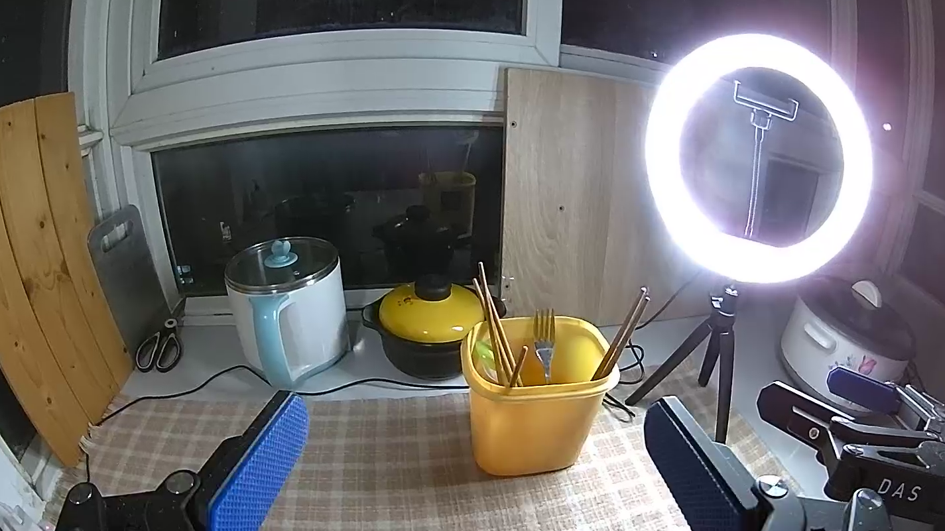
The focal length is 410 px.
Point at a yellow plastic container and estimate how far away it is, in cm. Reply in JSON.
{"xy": [535, 426], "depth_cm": 36.2}
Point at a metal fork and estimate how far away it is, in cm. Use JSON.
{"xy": [546, 315], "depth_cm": 43.8}
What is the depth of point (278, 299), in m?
0.454
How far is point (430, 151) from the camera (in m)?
0.639
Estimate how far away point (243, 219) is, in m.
0.628
